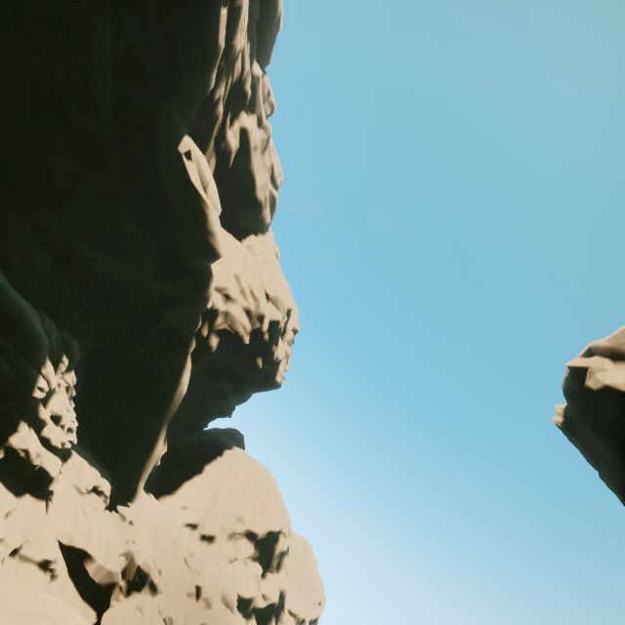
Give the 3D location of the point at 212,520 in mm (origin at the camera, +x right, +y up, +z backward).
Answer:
(-9304, -19289, -29047)

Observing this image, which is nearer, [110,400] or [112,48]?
[112,48]

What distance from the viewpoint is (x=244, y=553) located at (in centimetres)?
2970

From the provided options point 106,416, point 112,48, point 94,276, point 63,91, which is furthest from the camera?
point 106,416

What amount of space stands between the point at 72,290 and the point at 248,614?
1351 inches

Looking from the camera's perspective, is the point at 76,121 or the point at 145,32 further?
the point at 145,32

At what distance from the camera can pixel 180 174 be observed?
19.5 meters

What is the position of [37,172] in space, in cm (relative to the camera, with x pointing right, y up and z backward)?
(-1234, 629, -1402)

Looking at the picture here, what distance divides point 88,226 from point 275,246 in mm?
38374

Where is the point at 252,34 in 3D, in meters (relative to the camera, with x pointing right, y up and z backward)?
(-7.25, 33.53, -37.72)

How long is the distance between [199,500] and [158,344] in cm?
1635

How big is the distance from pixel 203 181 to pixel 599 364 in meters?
24.1

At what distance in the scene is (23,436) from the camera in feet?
35.3

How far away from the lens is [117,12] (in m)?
13.8

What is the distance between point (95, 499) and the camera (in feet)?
55.5

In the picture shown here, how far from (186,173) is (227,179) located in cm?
2034

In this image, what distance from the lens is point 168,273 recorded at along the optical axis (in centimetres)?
2103

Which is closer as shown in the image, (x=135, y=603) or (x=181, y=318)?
(x=135, y=603)

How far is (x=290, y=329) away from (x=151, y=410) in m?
33.0

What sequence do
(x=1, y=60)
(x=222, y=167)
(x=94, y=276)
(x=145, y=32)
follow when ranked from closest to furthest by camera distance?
(x=1, y=60) → (x=145, y=32) → (x=94, y=276) → (x=222, y=167)

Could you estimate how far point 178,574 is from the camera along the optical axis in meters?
19.2

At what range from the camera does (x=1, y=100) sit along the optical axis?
12242 millimetres

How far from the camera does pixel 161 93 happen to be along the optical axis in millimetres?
17500
